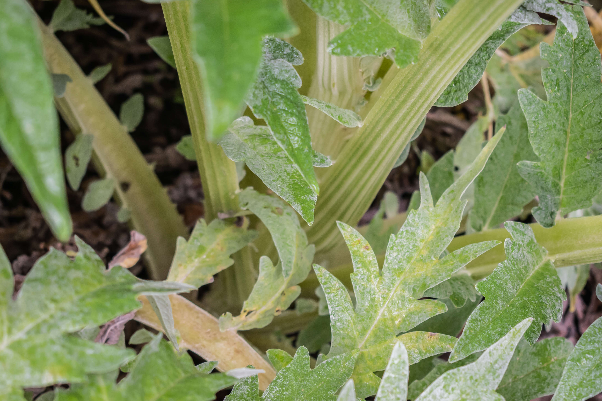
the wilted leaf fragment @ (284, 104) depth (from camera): 0.411m
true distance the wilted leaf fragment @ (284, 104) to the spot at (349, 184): 0.160m
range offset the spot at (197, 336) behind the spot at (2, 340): 0.151m
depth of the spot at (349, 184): 0.553m
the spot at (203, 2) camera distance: 0.331m
